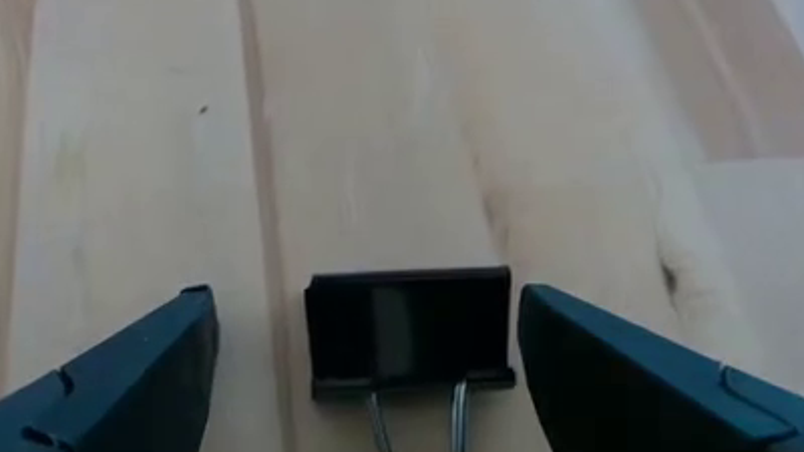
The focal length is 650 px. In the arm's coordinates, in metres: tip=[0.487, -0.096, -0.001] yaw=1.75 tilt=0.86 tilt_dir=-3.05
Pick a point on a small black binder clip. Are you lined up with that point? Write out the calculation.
Small black binder clip: pixel (409, 328)
Going straight down, the gripper lands at: (369, 319)
Gap right in the image ~ 0.004 m
Gap up in the image ~ -0.005 m
Image right, in the arm's axes = (cos(yaw), sin(yaw)) = (cos(1.75), sin(1.75)) = (-0.178, 0.984)
Image up, in the arm's axes = (-sin(yaw), cos(yaw)) = (-0.984, -0.178)
Move = gap right * image right + gap up * image up = 0.004 * (-0.178, 0.984) + (-0.005) * (-0.984, -0.178) = (0.004, 0.005) m
New position = tip + move = (0.487, -0.096) + (0.004, 0.005) = (0.491, -0.091) m
Length of the move = sqrt(0.004**2 + 0.005**2) = 0.006 m
Lined up (within 0.02 m)? 0.006 < 0.02, so yes
